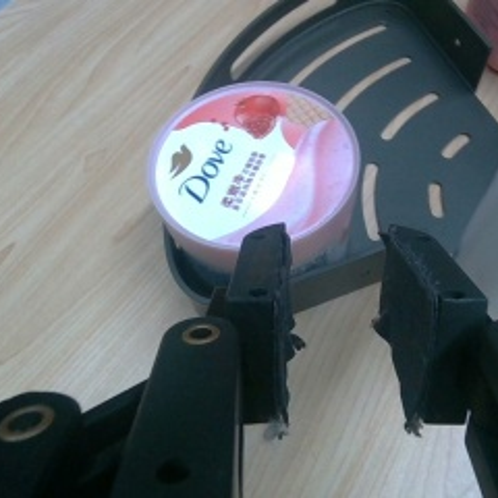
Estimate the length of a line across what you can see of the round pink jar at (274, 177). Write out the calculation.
Actual size ≈ 9.3 cm
Endpoints: (148, 177), (357, 177)
Apparent size = 357 - 148 = 209 px
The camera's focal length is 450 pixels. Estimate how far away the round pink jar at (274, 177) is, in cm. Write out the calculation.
Distance from the camera = focal length · actual size / apparent size = 450 · 9.3 / 209 = 20.0 cm
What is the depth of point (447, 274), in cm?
8.4
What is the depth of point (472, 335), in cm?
7.8
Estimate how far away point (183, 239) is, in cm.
19.1
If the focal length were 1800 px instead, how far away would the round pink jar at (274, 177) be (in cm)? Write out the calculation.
Distance from the camera = focal length · actual size / apparent size = 1800 · 9.3 / 209 = 80.1 cm
